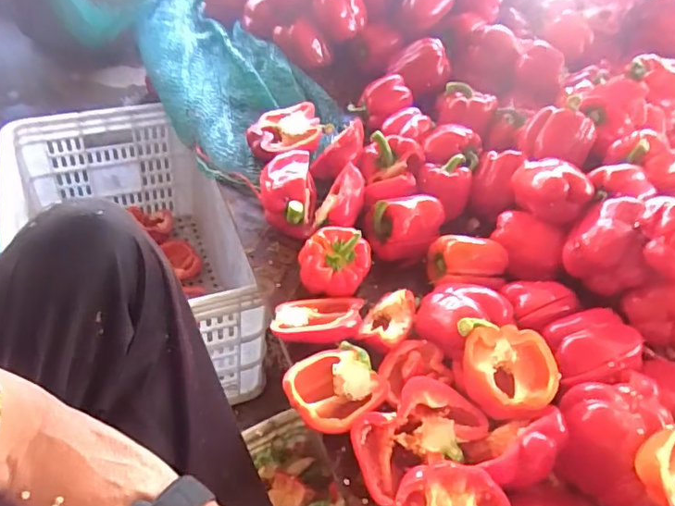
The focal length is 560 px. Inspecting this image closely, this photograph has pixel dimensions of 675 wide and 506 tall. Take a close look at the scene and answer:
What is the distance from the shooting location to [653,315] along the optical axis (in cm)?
63.2

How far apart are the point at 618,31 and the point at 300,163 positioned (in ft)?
2.669

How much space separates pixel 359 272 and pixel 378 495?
9.50 inches

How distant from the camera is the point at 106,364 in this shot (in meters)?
0.407

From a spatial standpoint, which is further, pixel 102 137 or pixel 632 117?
pixel 102 137

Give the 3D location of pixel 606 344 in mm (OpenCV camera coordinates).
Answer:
(271, 93, 587)

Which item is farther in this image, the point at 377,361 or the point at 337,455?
the point at 377,361

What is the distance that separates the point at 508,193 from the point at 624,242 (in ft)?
0.557

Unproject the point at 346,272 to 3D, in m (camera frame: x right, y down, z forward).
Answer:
(0.010, 0.022, 0.628)

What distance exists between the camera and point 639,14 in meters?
1.151

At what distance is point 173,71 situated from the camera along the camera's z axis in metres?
0.944

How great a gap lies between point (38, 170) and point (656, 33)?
1231mm

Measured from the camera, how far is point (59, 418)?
32.1 centimetres

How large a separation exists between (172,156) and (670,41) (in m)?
1.036

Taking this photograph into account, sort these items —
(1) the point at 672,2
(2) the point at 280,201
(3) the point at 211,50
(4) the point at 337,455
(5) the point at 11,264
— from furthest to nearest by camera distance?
(1) the point at 672,2
(3) the point at 211,50
(2) the point at 280,201
(4) the point at 337,455
(5) the point at 11,264

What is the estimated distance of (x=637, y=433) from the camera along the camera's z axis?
1.658ft

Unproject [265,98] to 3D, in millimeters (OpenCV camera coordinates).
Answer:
(-117, -249, 886)

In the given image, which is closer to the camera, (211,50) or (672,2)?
(211,50)

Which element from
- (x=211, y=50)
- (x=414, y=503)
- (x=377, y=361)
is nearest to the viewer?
(x=414, y=503)

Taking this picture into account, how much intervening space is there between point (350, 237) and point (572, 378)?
10.61 inches

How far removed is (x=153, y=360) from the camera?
1.440 ft

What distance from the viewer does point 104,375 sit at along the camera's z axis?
40.6 centimetres

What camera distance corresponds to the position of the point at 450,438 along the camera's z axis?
529mm
